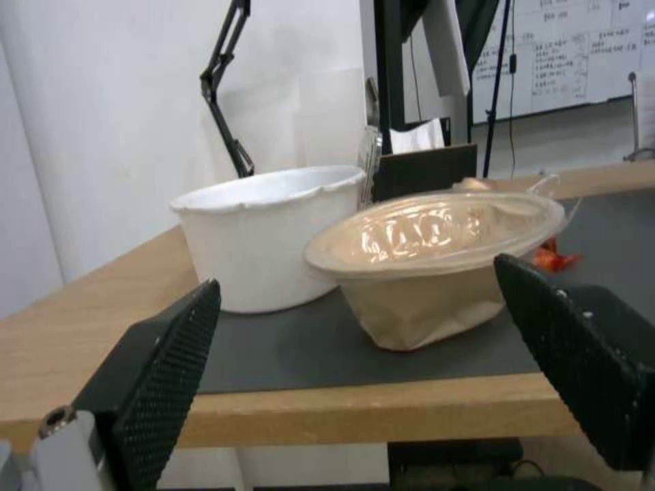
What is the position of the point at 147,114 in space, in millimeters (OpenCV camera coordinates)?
(-453, -257, 842)

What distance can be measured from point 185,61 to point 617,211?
2.905 feet

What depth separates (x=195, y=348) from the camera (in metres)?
0.099

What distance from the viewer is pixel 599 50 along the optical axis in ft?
7.231

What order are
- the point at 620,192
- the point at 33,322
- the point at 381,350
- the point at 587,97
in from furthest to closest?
the point at 587,97, the point at 620,192, the point at 33,322, the point at 381,350

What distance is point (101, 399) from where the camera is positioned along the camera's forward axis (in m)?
0.068

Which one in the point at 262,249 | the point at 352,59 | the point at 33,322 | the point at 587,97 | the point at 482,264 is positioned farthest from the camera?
the point at 587,97

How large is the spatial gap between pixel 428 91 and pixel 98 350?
2617mm

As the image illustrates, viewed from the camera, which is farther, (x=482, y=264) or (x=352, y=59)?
(x=352, y=59)

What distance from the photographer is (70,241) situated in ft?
3.068

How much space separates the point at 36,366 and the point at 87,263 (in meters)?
0.751

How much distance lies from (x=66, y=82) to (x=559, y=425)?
1110mm

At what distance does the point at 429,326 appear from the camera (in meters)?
0.241

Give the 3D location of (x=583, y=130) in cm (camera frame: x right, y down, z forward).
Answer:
(192.5, -66.4, 246.5)

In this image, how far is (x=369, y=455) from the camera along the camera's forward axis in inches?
41.30

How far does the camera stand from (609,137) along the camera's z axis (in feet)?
8.026

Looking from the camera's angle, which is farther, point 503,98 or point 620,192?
point 503,98

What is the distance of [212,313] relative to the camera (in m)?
0.112

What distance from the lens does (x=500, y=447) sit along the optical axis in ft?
3.560

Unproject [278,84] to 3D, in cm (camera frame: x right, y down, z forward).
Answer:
(-11.3, -29.5, 79.8)

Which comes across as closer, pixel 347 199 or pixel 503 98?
pixel 347 199

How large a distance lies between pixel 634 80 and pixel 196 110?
75.30 inches

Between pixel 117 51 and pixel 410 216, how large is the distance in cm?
85.1
